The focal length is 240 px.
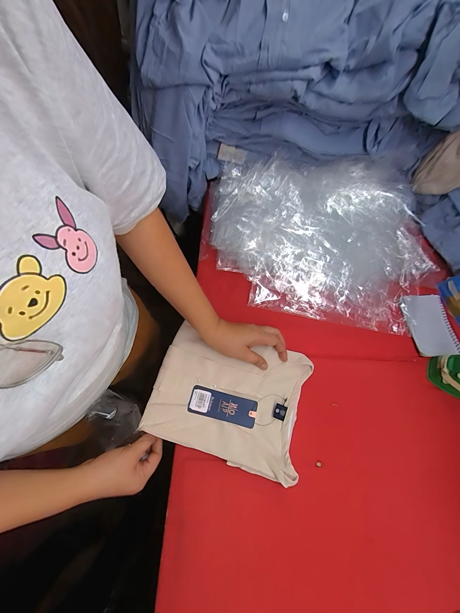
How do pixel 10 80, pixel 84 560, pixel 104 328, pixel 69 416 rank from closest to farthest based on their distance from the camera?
pixel 10 80 < pixel 104 328 < pixel 69 416 < pixel 84 560

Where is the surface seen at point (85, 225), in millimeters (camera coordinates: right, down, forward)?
(-127, -71, 212)

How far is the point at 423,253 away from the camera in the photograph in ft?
1.799

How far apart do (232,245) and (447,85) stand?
1.734 feet

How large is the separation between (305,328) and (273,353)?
101 millimetres

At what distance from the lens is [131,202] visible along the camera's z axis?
0.311 m

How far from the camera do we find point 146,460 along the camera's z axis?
15.99 inches

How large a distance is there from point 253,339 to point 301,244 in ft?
0.917

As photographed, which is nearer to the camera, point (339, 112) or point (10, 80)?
point (10, 80)

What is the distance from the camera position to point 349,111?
531mm

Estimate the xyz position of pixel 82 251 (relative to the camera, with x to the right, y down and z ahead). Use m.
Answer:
(-0.127, -0.048, 0.208)

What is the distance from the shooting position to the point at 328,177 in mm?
653

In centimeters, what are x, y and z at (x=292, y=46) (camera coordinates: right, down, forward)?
(11.5, -47.8, 44.4)

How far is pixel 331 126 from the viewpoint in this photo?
22.01 inches

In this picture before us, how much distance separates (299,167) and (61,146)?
1.973 feet

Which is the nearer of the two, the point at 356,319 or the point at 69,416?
the point at 69,416

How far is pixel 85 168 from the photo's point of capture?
226mm

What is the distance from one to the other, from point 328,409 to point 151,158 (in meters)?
0.510

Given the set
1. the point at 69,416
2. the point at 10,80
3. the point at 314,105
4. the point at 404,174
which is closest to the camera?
the point at 10,80

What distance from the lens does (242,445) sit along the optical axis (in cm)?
41.3

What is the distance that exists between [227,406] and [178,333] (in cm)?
16.9

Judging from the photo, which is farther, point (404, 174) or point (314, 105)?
point (404, 174)

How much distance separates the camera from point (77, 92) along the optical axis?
0.199 metres
